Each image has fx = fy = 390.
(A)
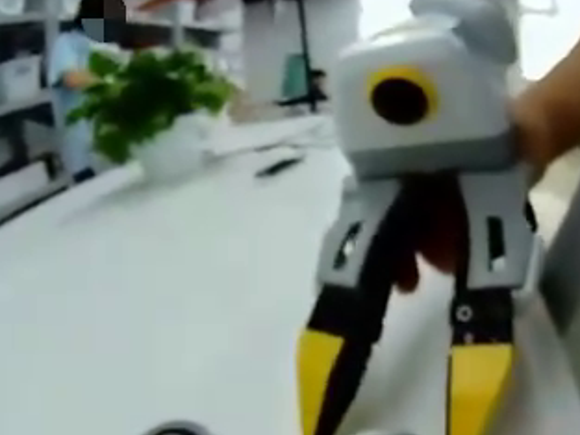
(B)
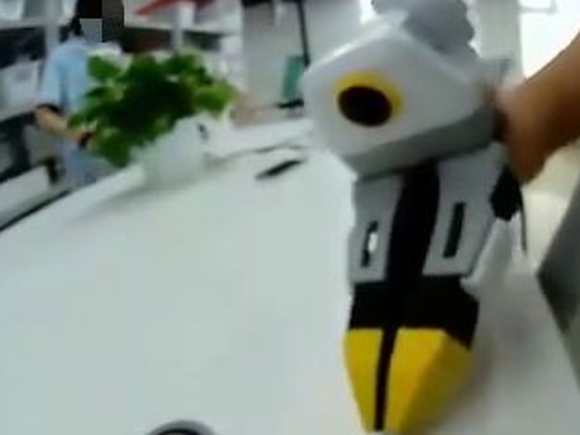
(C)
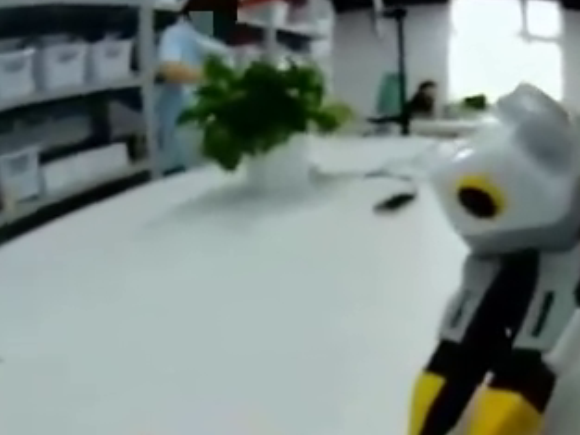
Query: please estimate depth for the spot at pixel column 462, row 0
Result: around 453.7 cm
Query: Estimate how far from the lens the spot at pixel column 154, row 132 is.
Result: around 243.0 cm
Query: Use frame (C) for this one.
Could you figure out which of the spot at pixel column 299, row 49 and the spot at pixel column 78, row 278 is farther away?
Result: the spot at pixel column 299, row 49
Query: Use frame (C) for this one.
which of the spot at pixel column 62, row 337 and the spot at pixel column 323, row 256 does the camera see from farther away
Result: the spot at pixel column 323, row 256
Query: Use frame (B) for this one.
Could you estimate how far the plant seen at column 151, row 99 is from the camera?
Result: around 72.4 cm
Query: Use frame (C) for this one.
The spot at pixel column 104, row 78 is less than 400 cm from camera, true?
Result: yes
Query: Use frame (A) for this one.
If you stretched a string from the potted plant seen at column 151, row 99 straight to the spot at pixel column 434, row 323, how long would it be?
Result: around 69.5 cm
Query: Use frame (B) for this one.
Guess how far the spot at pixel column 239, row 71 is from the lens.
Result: around 482.5 cm
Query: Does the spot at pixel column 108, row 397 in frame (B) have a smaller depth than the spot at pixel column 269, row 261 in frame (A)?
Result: yes
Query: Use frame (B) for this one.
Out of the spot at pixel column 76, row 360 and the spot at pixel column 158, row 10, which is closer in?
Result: the spot at pixel column 76, row 360
